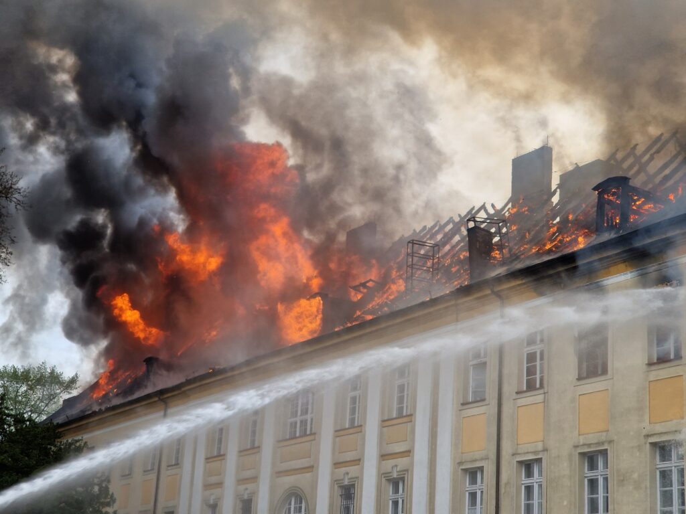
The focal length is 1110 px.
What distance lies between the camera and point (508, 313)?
29.5 metres

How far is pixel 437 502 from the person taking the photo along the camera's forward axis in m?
29.7

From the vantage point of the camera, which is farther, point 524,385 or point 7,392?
point 7,392

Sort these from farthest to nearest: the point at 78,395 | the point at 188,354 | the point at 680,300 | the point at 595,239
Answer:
the point at 78,395 → the point at 188,354 → the point at 595,239 → the point at 680,300

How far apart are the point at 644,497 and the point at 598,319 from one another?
184 inches

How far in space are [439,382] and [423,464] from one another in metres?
2.33

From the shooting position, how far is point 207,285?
193ft

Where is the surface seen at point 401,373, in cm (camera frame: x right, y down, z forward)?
(174, 348, 3312)

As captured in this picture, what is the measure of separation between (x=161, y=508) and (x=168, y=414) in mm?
3797

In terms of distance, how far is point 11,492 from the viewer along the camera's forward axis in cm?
3331

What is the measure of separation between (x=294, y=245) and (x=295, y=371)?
16.7 meters

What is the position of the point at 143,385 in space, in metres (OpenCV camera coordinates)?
(-9.43, 6.08, 52.50)

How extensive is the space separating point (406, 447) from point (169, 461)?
53.6 feet

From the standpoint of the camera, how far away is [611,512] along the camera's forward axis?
24.4 m

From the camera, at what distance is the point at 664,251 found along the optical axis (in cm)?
2512

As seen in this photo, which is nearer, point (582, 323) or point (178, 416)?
point (582, 323)

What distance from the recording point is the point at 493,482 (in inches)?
1100

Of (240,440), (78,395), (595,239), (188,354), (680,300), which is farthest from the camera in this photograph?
(78,395)

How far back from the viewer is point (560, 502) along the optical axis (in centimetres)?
2581

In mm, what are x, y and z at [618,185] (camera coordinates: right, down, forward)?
(7164, -1854, 28922)

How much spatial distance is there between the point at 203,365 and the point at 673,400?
2836cm

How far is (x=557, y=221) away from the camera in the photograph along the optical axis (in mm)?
34719

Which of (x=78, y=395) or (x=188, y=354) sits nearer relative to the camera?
(x=188, y=354)
